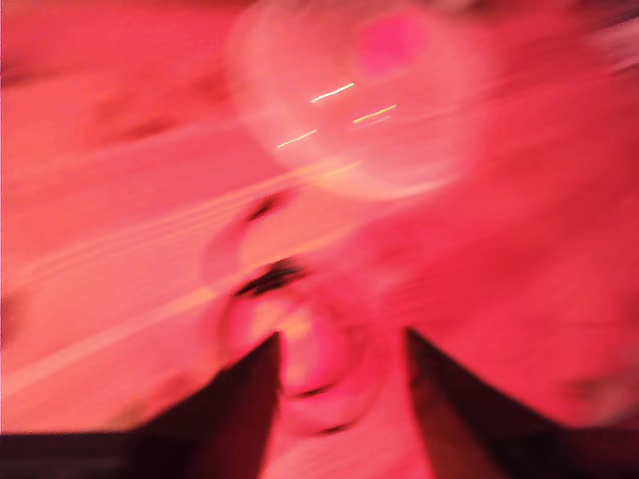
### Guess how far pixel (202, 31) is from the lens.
11.9 inches

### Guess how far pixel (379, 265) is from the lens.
11.4 inches

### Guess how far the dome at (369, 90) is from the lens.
12.9 inches

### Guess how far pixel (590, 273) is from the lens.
13.9 inches

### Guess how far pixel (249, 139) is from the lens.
11.3 inches

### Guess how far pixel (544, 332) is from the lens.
12.5 inches

